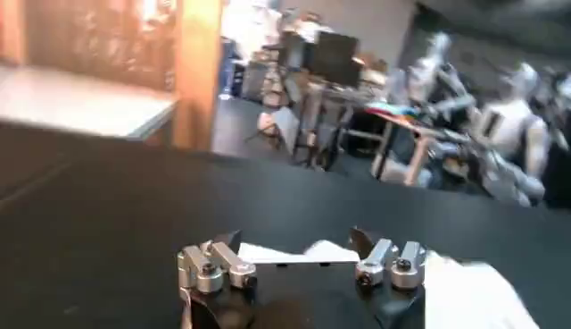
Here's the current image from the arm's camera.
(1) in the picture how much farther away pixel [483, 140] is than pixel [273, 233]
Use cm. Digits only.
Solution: 159.4
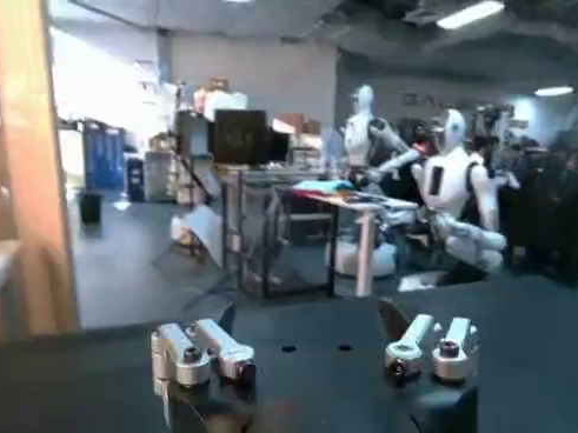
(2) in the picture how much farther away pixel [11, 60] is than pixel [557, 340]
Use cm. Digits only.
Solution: 42.7
